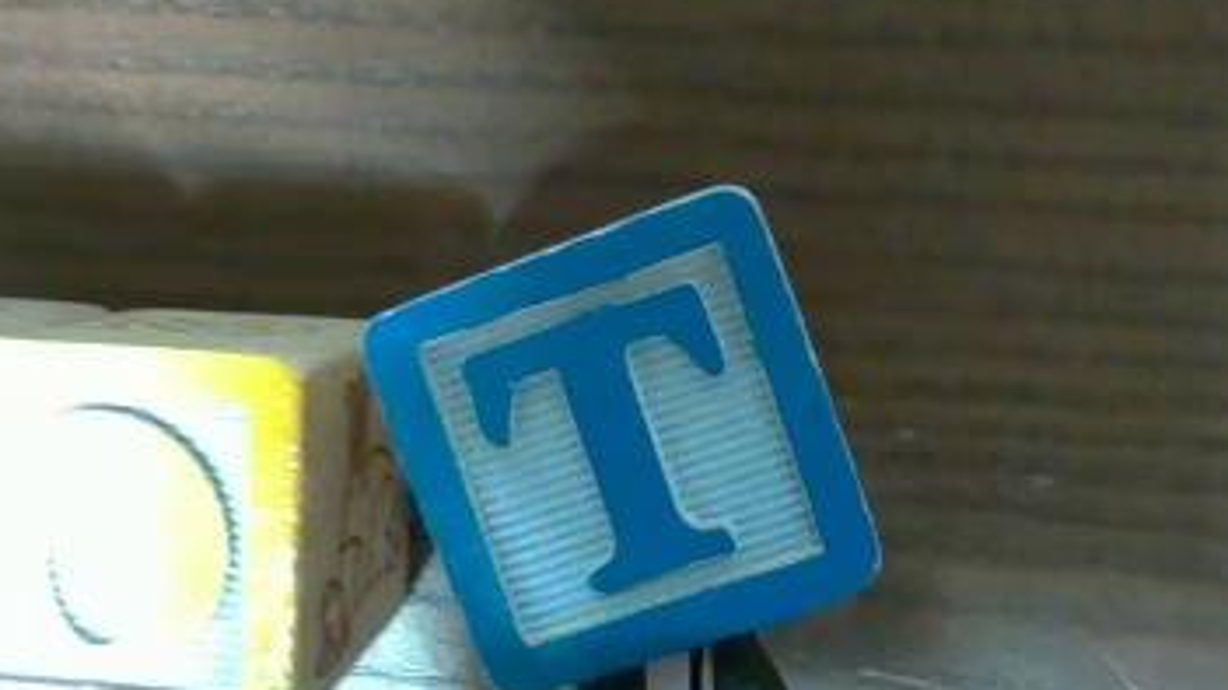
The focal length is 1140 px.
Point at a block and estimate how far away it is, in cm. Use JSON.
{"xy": [603, 394], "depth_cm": 7.8}
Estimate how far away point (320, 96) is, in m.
0.11
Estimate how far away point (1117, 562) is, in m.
0.11
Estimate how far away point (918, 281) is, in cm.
10.7
